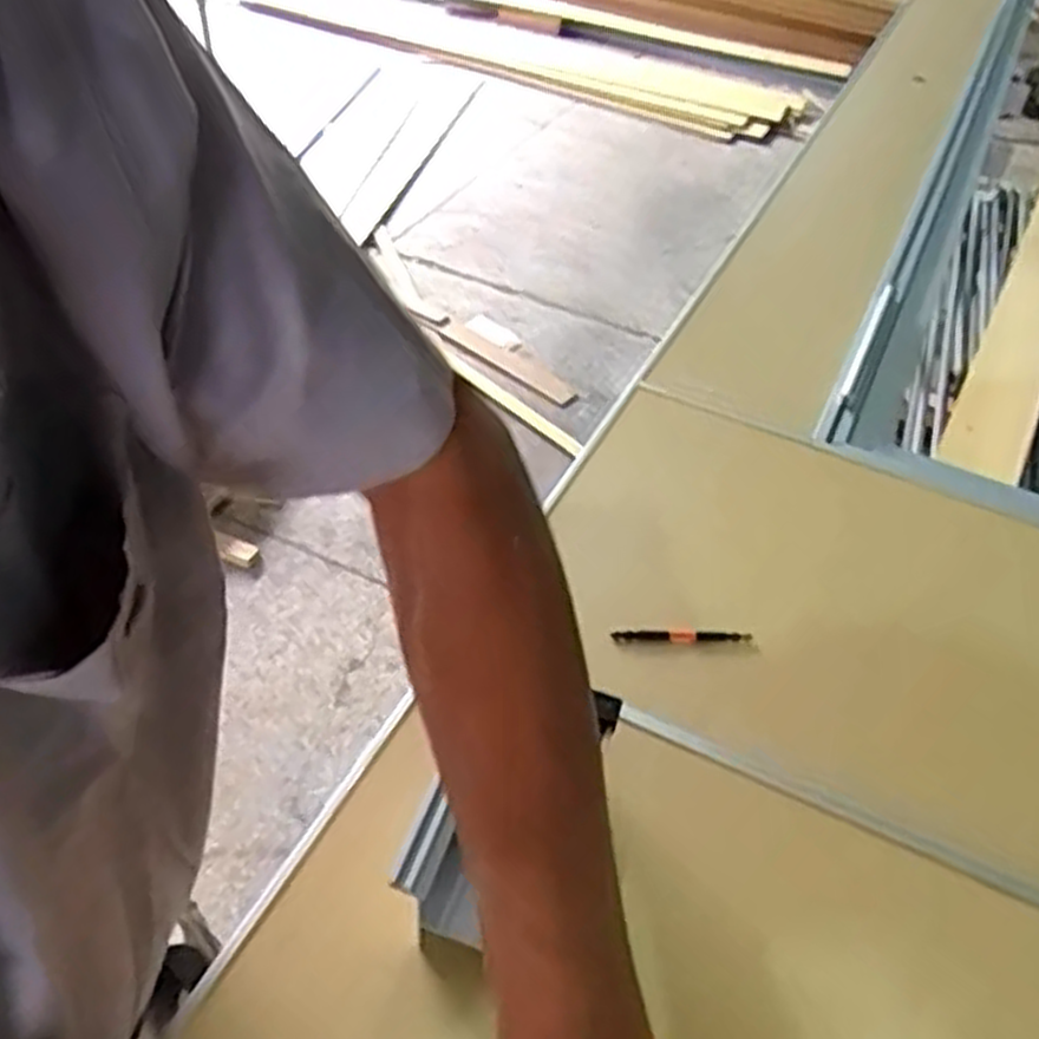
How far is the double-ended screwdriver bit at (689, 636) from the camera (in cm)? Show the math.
Edge pixels: (611, 636), (752, 638)
Actual size: about 9.7 cm
Apparent size = sqrt((752 - 611)^2 + (638 - 636)^2) = 141 px
Focal length: about 940 px
Distance = focal length * actual size / apparent size = 940 * 9.7 / 141 = 64.7 cm
